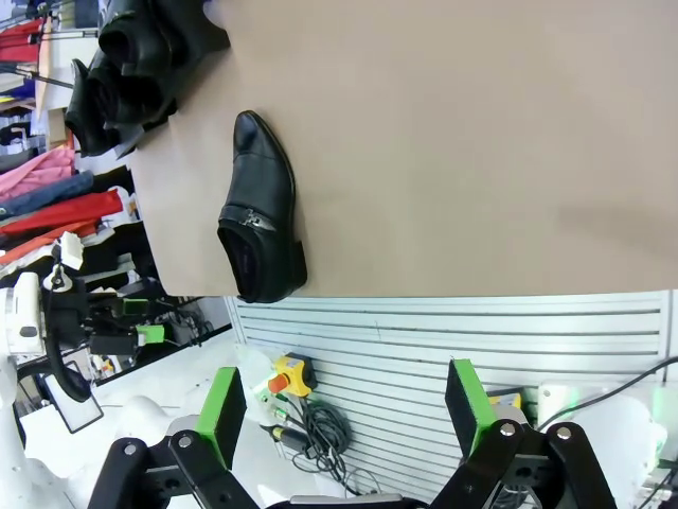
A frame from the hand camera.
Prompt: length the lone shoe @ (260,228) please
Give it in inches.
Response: 10.6 inches

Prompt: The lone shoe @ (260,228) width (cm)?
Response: 10.3 centimetres

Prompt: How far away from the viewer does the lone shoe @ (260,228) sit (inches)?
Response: 19.4 inches

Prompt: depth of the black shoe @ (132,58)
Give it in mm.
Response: 467 millimetres

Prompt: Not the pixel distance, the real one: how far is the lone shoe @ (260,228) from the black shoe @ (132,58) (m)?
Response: 0.337 metres

